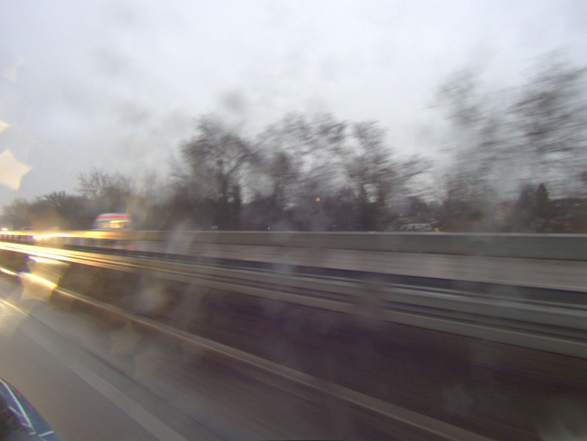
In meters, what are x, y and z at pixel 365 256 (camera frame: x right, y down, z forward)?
(0.75, 0.36, 3.79)

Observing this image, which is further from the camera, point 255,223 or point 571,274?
point 255,223

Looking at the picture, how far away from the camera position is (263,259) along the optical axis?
46.8ft

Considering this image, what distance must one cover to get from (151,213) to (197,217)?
628 inches

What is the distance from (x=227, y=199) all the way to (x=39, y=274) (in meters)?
26.9

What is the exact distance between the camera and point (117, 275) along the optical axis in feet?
32.7

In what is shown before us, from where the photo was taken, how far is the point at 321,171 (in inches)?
1124

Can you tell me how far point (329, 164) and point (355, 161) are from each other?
7.57 feet

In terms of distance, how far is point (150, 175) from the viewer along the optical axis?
5035cm

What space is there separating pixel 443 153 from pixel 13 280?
1944cm

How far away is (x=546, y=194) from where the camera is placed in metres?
19.5

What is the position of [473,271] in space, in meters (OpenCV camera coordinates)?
(1.56, 0.43, 3.11)

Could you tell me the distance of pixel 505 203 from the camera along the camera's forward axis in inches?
799

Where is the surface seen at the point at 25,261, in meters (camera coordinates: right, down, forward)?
(-11.23, 1.66, 15.80)

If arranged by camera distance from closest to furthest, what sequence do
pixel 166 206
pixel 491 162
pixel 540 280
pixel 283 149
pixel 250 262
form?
pixel 540 280, pixel 250 262, pixel 491 162, pixel 283 149, pixel 166 206

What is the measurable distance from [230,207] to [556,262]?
39.3 meters

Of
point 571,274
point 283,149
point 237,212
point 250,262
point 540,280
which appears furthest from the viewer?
point 237,212

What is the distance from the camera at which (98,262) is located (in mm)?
8696

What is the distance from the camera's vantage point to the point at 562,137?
1499 centimetres

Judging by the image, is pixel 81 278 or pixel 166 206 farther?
pixel 166 206

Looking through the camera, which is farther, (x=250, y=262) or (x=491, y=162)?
(x=491, y=162)

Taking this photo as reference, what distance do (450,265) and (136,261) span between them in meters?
5.77

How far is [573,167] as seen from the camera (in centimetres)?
1556
